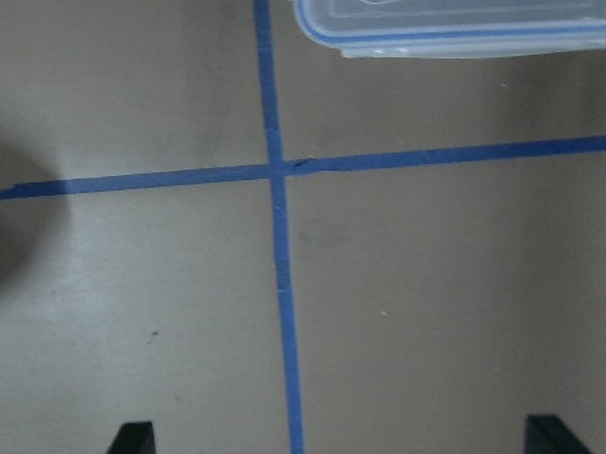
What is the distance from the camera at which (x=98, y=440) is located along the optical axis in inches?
17.65

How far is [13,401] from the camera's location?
1.442 feet

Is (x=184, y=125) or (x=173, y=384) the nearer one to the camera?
(x=184, y=125)

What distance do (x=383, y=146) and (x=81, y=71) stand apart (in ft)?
0.651

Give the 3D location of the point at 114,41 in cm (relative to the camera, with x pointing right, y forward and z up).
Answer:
(-11.8, 37.6, 11.7)

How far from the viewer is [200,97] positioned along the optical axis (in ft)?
1.265

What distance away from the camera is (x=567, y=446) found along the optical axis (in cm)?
12.9

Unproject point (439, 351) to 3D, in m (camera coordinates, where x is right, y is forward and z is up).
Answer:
(0.096, 0.432, -0.088)

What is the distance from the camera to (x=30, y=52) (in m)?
0.377

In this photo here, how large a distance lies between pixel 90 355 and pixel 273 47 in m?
0.249

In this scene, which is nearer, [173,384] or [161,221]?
[161,221]

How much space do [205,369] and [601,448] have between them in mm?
296

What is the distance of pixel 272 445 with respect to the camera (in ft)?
1.479

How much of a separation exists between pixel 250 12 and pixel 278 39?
0.079 ft

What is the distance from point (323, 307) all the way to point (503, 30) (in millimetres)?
213

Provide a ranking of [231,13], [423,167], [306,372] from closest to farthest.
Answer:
[231,13], [423,167], [306,372]

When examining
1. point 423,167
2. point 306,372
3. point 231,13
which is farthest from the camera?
point 306,372

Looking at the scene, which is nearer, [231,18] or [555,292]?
[231,18]

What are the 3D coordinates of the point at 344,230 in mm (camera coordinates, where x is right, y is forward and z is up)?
(28, 409, -2)

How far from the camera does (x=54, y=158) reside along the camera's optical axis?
39.4cm

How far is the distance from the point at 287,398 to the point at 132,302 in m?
0.131

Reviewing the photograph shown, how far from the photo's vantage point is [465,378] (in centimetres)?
43.8

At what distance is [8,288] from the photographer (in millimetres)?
417
